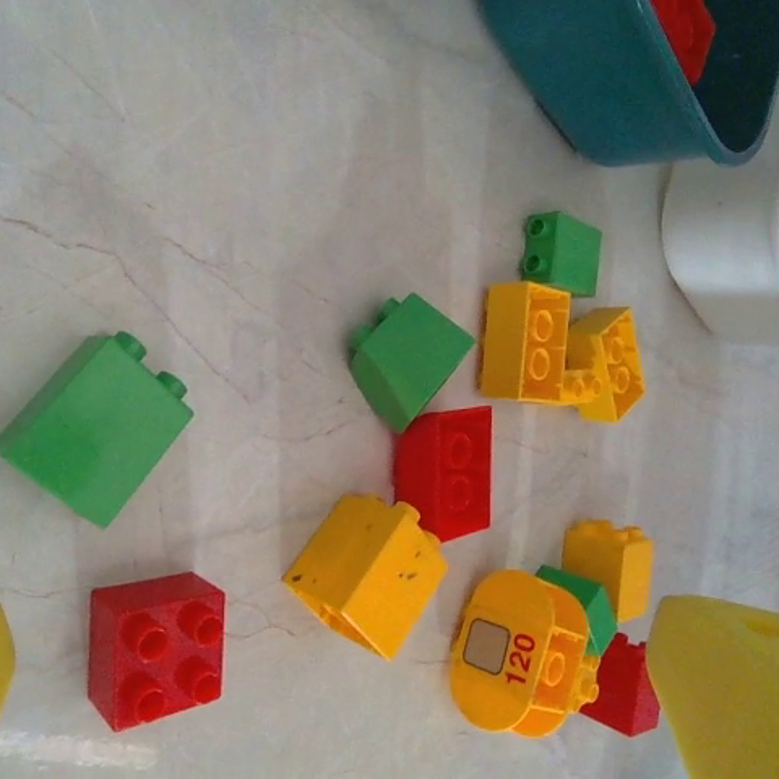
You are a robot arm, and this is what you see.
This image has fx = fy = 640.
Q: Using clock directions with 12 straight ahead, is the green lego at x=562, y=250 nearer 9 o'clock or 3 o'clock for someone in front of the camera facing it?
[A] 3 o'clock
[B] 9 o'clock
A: B
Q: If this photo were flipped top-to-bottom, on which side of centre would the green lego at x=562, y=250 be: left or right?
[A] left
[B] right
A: B
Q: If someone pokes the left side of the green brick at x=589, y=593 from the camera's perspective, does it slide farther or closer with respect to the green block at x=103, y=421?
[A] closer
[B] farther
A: B
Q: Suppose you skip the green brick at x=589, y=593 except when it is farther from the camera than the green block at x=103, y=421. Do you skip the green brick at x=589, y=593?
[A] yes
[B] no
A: B
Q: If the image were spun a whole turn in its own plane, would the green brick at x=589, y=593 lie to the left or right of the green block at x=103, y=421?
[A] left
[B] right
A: B
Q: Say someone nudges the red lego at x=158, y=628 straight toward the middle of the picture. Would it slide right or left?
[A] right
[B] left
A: A
